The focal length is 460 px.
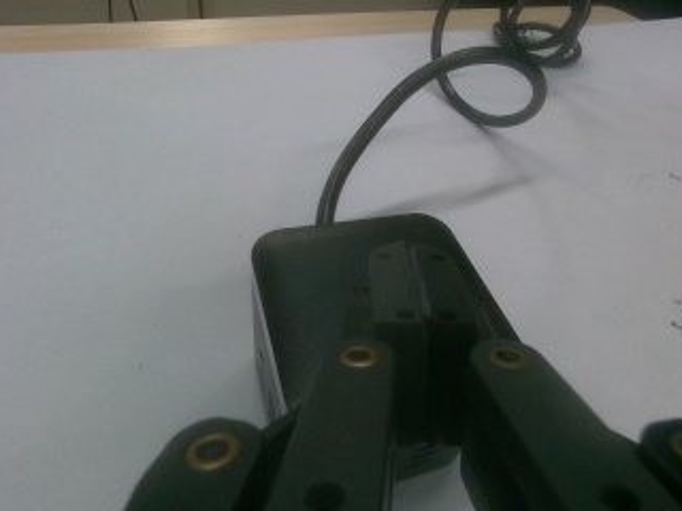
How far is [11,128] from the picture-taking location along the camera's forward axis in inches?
9.42

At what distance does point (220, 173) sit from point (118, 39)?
207 mm

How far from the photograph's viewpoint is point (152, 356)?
162 mm

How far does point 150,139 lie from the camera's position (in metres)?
0.246

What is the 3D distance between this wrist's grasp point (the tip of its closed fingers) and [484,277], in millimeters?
104

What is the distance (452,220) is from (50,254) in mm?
177

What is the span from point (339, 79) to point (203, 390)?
0.763 ft

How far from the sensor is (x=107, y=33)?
366mm

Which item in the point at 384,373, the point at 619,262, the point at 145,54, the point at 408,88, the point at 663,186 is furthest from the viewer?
the point at 145,54

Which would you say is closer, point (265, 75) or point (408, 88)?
point (408, 88)

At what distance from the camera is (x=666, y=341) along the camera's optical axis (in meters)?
0.190

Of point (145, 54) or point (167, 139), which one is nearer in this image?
point (167, 139)

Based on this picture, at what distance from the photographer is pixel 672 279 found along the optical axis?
8.56 inches

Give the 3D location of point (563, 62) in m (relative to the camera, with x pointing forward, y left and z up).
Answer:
(0.374, -0.186, 0.161)

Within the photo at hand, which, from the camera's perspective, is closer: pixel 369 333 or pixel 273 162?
pixel 369 333

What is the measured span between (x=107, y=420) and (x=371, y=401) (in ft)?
0.388

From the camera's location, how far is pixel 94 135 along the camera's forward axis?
242mm

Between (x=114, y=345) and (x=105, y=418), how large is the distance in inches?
1.04

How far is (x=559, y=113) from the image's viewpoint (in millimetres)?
319

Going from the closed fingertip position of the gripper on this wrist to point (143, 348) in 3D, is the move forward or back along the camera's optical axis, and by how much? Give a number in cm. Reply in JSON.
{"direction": "forward", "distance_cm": 5.2}

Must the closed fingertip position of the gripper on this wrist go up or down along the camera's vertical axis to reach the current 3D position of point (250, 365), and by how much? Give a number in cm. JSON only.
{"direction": "down", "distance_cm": 3.2}

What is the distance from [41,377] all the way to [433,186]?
0.622ft

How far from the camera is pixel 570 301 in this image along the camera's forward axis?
200 mm

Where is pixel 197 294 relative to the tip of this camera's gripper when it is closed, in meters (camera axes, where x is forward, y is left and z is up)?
(0.070, 0.071, -0.009)

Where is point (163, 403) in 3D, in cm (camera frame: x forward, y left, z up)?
(15.1, 5.7, -4.8)

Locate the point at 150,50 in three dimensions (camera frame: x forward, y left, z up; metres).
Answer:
(0.314, 0.128, 0.139)

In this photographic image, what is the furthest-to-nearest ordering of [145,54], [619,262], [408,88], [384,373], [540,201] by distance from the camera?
[145,54] → [540,201] → [619,262] → [408,88] → [384,373]
